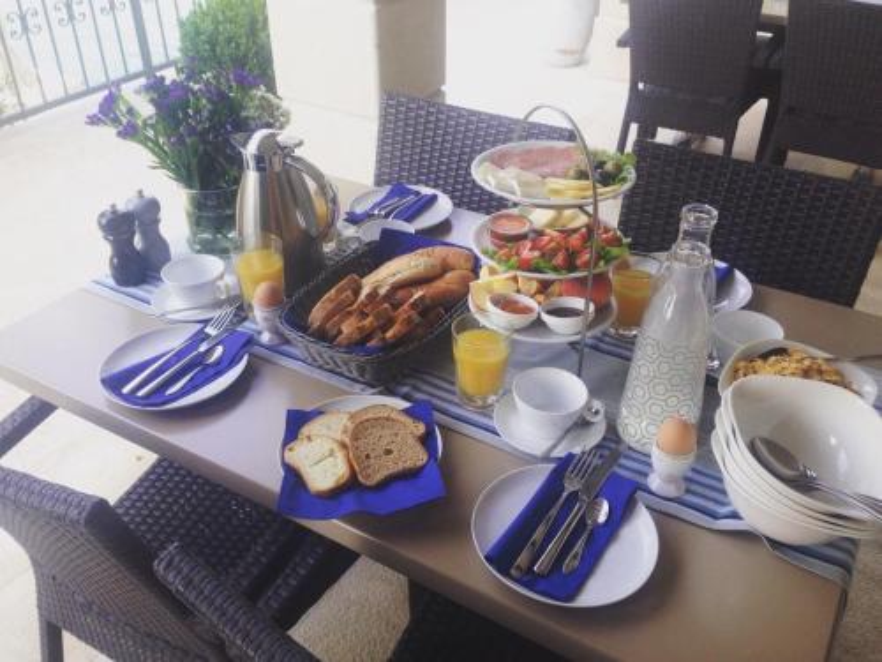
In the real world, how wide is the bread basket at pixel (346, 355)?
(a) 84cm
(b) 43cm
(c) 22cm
(c) 22cm
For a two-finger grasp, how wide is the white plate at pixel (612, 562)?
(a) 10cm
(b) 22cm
(b) 22cm
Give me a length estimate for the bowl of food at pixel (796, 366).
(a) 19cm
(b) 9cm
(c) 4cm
(a) 19cm
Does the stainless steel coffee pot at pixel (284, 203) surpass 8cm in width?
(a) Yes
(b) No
(a) Yes
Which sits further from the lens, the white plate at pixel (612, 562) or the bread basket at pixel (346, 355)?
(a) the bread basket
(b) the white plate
(a) the bread basket
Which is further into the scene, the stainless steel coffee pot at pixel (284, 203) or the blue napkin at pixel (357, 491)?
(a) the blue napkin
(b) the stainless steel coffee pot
(b) the stainless steel coffee pot
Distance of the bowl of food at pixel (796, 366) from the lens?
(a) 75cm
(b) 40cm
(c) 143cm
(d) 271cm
(c) 143cm
